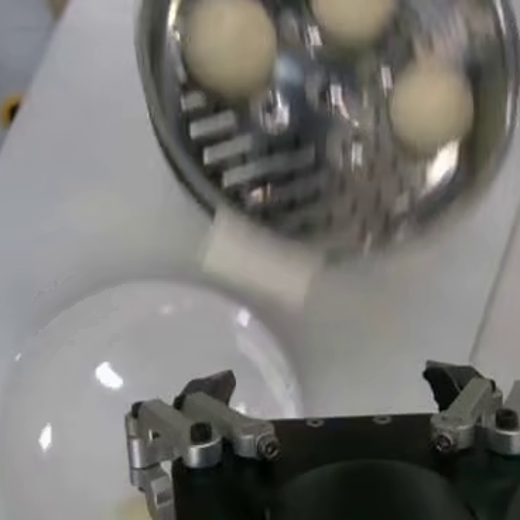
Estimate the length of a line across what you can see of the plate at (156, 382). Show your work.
Real size ≈ 30.1 cm
Edge pixels: (2, 484), (251, 316)
Size in pixels = sqrt((251 - 2)^2 + (484 - 316)^2) = 300 px
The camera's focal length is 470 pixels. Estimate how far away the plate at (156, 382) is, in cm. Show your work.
Depth = focal length * real size / size in pixels = 470 * 30.1 / 300 = 47.2 cm
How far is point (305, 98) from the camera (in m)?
0.41
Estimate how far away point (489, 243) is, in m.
0.63
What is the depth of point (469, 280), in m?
0.62
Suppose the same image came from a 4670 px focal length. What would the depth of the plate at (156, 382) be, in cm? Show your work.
Depth = focal length * real size / size in pixels = 4670 * 30.1 / 300 = 468.6 cm
